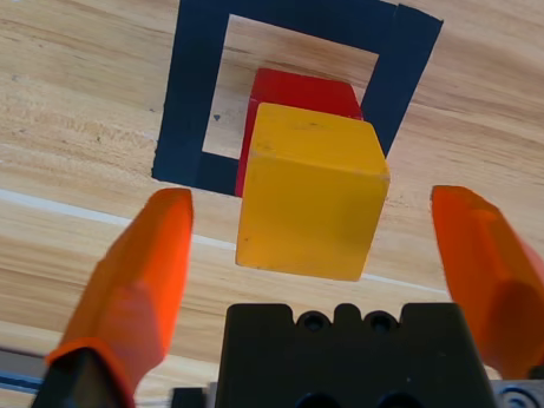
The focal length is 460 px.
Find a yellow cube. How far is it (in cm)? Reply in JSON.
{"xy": [316, 178], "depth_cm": 12.6}
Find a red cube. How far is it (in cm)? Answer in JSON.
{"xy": [280, 87], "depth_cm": 17.6}
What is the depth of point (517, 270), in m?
0.106
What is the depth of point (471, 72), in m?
0.193
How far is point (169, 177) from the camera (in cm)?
21.8
